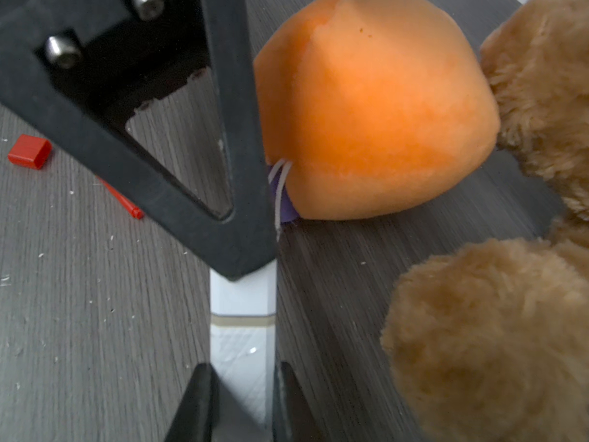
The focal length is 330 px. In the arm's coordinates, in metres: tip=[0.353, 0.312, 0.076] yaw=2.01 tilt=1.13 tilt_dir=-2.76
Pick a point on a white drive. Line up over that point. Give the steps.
White drive: pixel (240, 321)
Going straight down, the gripper lands at: (248, 377)
Gap right in the picture ≈ -0.004 m
Gap up in the picture ≈ 0.010 m
Picture right, in the arm's axes = (cos(yaw), sin(yaw)) = (cos(2.01), sin(2.01)) = (-0.425, 0.905)
Picture up, in the arm's axes = (-sin(yaw), cos(yaw)) = (-0.905, -0.425)
Move = gap right × picture right + gap up × picture up = -0.004 × (-0.425, 0.905) + 0.010 × (-0.905, -0.425) = (-0.007, -0.008) m
Target = tip + move = (0.353, 0.312) + (-0.007, -0.008) = (0.346, 0.304) m
Length of the move = √((-0.007)² + (-0.008)²) = 0.011 m
Lined up already (within 0.02 m)? 0.011 < 0.02, so yes
